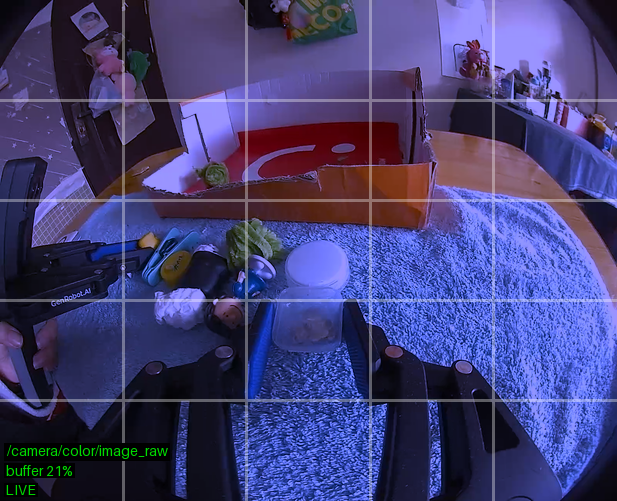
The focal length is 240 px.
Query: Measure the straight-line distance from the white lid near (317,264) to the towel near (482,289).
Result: ~10.6 cm
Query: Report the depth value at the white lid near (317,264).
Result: I'd estimate 14.0 cm.
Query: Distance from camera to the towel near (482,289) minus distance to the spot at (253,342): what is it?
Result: 3.2 cm farther.
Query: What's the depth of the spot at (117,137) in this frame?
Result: The depth is 95.4 cm.
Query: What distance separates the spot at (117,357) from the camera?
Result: The spot at (117,357) sits about 11.3 cm away.
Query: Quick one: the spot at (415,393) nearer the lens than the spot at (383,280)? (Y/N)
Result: Y
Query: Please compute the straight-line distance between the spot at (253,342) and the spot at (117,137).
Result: Straight line: 154.9 cm.
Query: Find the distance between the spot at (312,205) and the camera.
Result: Estimated at 16.7 cm.
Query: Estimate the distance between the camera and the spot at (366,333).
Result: 8.7 cm or so.
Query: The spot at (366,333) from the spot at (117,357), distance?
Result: About 16.3 cm.
